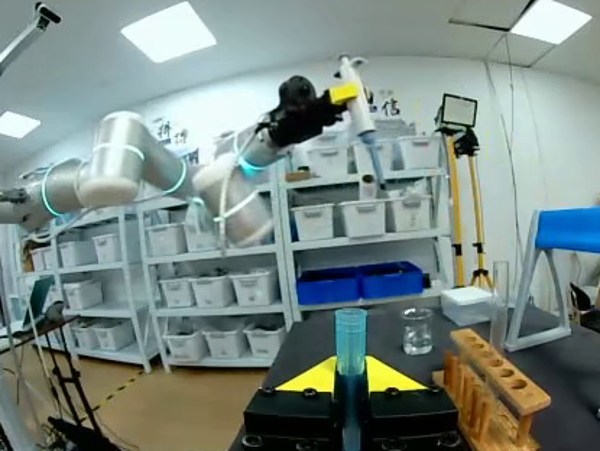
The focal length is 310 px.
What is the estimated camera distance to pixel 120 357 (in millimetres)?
2313

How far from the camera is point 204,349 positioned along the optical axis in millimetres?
2245

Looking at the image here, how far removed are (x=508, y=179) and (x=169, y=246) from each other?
296.3 cm

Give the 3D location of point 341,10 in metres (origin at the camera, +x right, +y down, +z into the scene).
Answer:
(0.233, -1.627, 1.876)

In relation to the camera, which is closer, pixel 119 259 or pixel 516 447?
pixel 516 447

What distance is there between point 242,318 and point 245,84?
7.038ft

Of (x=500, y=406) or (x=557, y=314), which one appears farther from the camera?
(x=557, y=314)

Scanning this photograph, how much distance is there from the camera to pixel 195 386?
1973 mm

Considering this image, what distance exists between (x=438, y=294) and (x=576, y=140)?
243.5 cm

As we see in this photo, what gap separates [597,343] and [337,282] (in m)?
1.692

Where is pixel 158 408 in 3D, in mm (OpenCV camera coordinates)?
(-1021, 1181, 1634)

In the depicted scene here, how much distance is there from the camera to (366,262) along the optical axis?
2.508 m

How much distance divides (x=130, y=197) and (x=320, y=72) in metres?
2.519

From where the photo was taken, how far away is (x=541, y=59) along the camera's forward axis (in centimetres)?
207.4

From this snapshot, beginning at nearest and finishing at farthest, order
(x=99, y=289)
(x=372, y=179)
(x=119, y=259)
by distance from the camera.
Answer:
(x=372, y=179) < (x=119, y=259) < (x=99, y=289)

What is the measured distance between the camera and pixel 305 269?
2580 millimetres

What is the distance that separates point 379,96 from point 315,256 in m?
1.543

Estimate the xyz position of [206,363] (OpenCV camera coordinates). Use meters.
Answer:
(-0.779, 1.055, 2.158)

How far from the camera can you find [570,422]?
0.645 ft

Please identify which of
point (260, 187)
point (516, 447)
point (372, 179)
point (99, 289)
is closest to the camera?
point (516, 447)

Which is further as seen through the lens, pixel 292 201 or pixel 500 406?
pixel 292 201

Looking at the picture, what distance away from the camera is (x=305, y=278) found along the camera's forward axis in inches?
87.92

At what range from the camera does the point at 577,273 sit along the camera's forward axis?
198.0 cm
